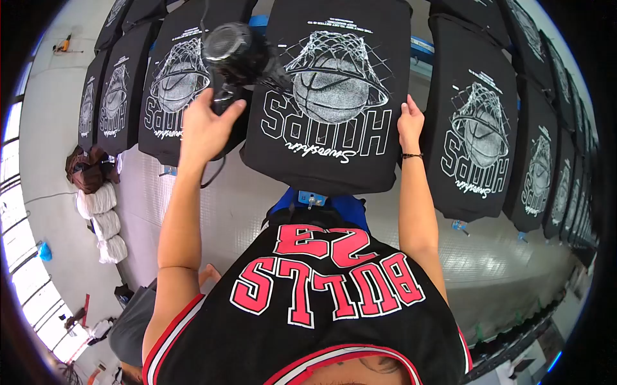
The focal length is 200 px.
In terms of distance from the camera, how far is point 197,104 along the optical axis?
235 millimetres

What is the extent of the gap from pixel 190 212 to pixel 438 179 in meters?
0.603

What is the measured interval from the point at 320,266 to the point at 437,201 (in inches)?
17.32

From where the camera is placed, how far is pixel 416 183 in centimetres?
36.1

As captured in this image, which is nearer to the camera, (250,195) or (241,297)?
(241,297)

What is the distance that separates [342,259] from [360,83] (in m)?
0.414

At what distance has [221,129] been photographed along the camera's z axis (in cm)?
24.7

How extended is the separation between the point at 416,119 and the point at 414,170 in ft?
0.426

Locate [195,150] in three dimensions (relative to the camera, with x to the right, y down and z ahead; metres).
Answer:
(-0.148, -0.059, 0.240)

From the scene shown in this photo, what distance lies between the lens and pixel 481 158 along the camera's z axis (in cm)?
42.5

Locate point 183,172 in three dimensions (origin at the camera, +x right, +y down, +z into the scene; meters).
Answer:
(-0.170, -0.030, 0.244)

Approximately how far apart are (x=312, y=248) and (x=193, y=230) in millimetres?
198

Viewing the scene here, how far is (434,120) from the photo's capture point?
44.2 centimetres

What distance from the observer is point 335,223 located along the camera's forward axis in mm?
520

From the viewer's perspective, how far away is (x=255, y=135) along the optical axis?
51.1 cm

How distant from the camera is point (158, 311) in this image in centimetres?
18.9

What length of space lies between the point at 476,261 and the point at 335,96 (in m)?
2.186

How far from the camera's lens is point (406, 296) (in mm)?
201

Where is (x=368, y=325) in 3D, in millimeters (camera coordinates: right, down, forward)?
(67, 136, 161)
